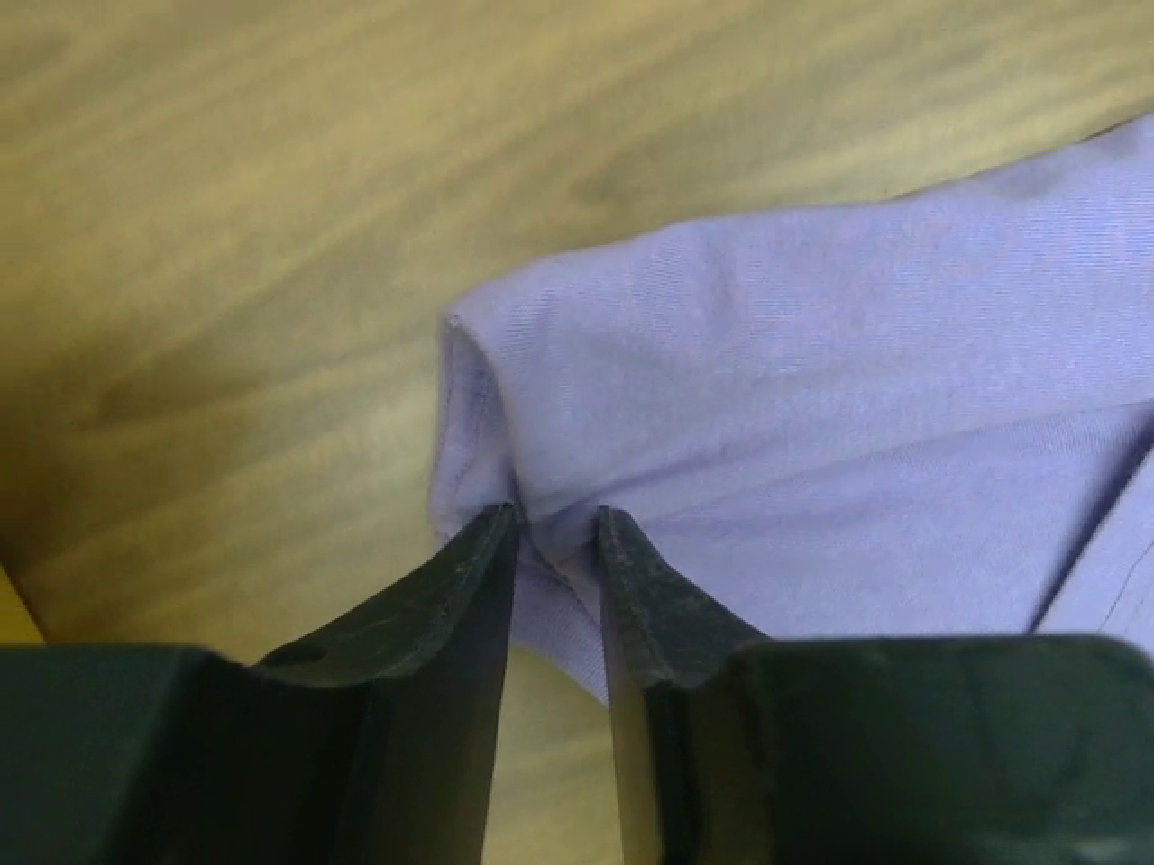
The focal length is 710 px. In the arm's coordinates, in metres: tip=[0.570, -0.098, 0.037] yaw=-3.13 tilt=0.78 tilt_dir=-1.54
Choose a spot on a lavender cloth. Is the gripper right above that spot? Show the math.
Lavender cloth: pixel (871, 415)
Where the gripper would land: (555, 515)
Offset right in the image: about 0.067 m
Offset up in the image: about 0.021 m
Image right, in the arm's axes = (cos(yaw), sin(yaw)) = (cos(-3.13), sin(-3.13)) = (-1.000, -0.012)
Image up, in the arm's axes = (-sin(yaw), cos(yaw)) = (0.012, -1.000)
Move = offset right * image right + offset up * image up = 0.067 * (-1.000, -0.012) + 0.021 * (0.012, -1.000) = (-0.067, -0.022) m
New position = tip + move = (0.570, -0.098) + (-0.067, -0.022) = (0.503, -0.120) m
Length of the move = sqrt((-0.067)^2 + (-0.022)^2) = 0.071 m
Lined up (within 0.02 m)? 0.071 >= 0.02, so no
